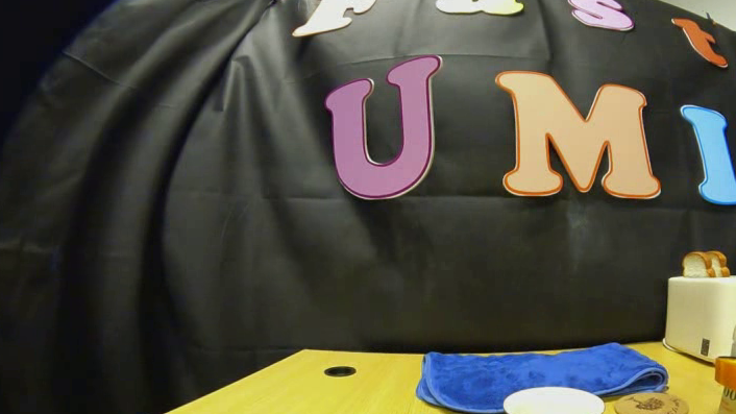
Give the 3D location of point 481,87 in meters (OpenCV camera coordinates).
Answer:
(0.209, -0.293, 0.629)

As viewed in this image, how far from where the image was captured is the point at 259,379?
0.425m

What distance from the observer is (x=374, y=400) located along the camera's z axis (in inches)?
13.33

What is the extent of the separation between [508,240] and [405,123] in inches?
11.86

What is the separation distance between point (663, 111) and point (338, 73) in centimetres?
75.0

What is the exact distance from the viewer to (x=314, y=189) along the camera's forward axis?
676 mm

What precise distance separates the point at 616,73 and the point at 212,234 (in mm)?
962

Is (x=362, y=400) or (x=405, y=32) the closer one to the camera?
(x=362, y=400)

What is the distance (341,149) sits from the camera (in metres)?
0.674

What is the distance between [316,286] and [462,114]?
473 millimetres

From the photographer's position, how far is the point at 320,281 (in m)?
0.636

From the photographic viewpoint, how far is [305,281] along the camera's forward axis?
643 mm

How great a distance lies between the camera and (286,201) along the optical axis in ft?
2.249

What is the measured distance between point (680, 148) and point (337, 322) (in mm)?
857

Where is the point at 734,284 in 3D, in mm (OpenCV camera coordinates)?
(501, 88, 240)

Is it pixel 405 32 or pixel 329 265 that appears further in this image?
pixel 405 32

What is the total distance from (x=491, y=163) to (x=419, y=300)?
319 mm

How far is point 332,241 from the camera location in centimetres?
64.5

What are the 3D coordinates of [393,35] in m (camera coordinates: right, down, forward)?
(0.023, -0.481, 0.727)

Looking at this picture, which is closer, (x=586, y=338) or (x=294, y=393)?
(x=294, y=393)

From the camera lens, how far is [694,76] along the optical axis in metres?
0.515

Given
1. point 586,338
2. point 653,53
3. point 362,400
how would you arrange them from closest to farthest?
point 362,400
point 586,338
point 653,53

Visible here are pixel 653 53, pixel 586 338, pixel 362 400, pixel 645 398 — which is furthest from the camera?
pixel 653 53
